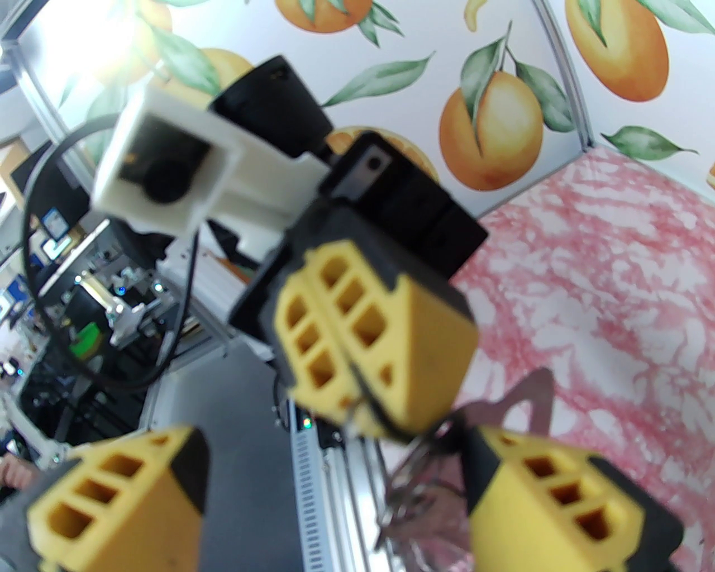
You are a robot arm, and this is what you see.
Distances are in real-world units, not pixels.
What's the as-the-crow-flies distance from point [629, 184] to point [138, 253]? No need to be exact.
821 mm
How far is point [239, 156] from where the picture was taken? No need to be exact.
117 mm
What's the extra depth of point [607, 153] beyond point [571, 413]? No need to be exact.
281 mm
i need the depth for point [210, 162]
No need to be exact.
114 mm
What's farther from the viewpoint: point [138, 253] or point [629, 184]?
point [629, 184]
Give the depth of point [558, 217] relative to the camera. No need to be exact.
580 mm
